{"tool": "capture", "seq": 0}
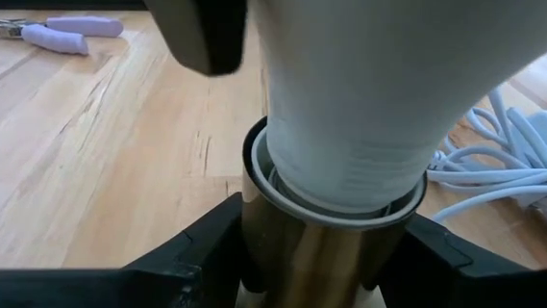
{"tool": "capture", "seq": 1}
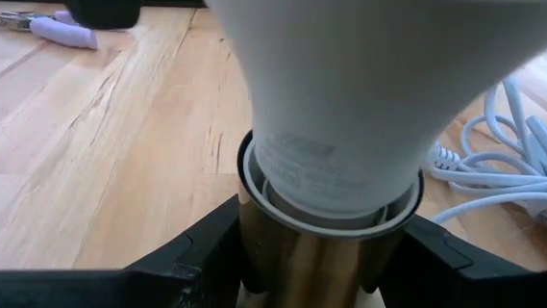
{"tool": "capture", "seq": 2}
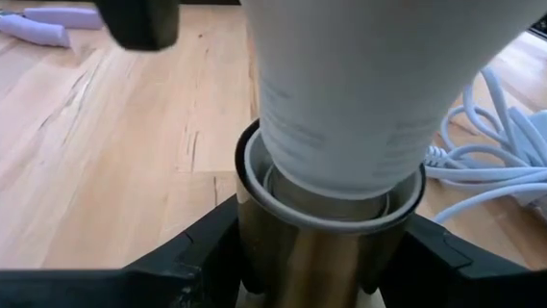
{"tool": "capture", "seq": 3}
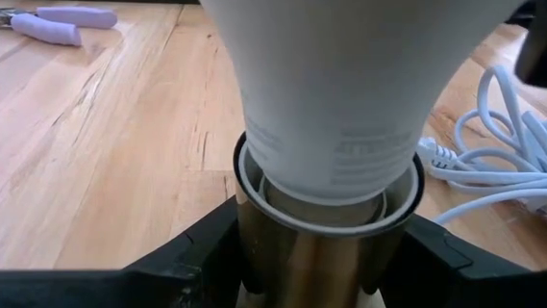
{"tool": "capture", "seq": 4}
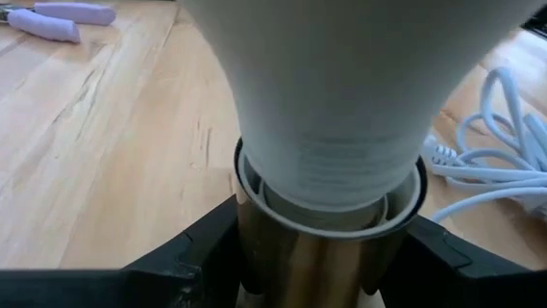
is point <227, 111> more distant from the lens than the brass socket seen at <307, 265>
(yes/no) Yes.
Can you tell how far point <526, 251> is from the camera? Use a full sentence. The camera's distance to point <526, 251> comes out to 142 millimeters.
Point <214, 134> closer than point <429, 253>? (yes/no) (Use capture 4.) No.
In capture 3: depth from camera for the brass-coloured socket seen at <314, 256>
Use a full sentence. The camera depth at the brass-coloured socket seen at <314, 256> is 68 millimeters.
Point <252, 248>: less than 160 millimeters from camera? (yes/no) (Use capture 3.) Yes.
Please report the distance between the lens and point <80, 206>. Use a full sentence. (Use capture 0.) Measured from the camera, point <80, 206> is 157 millimeters away.
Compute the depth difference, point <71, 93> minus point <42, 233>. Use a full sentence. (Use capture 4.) The front-to-back separation from point <42, 233> back to point <71, 93> is 87 millimeters.
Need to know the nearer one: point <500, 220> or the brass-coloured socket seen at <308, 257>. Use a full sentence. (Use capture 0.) Of point <500, 220> and the brass-coloured socket seen at <308, 257>, the one in front from the camera's view is the brass-coloured socket seen at <308, 257>.
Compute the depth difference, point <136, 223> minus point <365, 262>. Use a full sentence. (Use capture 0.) The extra depth of point <136, 223> over point <365, 262> is 78 millimeters.
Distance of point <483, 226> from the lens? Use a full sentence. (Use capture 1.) The camera depth at point <483, 226> is 153 millimeters.
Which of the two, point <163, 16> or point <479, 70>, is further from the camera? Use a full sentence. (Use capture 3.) As for point <163, 16> and point <479, 70>, the farther away is point <163, 16>.
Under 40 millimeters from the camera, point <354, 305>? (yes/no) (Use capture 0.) No.
